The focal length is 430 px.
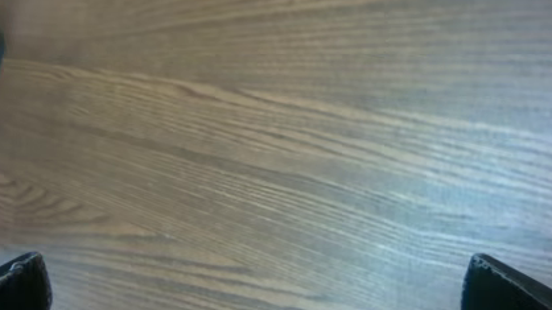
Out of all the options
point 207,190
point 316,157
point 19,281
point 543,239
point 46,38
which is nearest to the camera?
point 19,281

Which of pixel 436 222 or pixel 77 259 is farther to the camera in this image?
pixel 77 259

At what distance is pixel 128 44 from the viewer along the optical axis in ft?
1.684

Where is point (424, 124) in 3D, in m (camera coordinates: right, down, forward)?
(0.122, -0.026, 0.357)

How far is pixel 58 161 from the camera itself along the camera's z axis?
522 millimetres

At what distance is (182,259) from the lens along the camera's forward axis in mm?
424

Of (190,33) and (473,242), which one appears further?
(190,33)

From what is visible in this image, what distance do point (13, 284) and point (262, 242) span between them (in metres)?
0.319

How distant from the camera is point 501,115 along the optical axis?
33.6cm

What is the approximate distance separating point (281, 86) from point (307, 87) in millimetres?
26

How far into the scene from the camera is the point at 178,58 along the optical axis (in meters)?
0.476

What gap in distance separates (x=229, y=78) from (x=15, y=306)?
37.8cm

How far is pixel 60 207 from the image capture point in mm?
504

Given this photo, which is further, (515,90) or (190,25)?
(190,25)

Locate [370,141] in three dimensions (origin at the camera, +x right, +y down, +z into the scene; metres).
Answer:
(0.080, -0.012, 0.372)

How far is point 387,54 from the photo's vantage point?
0.380m

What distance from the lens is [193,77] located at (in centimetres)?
46.3

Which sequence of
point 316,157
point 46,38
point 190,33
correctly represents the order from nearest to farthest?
point 316,157 → point 190,33 → point 46,38

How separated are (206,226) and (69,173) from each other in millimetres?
210

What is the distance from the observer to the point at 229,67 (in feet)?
1.465

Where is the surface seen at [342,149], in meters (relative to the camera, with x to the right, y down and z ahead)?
(0.058, -0.005, 0.381)

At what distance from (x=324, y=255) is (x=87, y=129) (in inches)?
12.86

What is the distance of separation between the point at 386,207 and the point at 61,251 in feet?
1.212
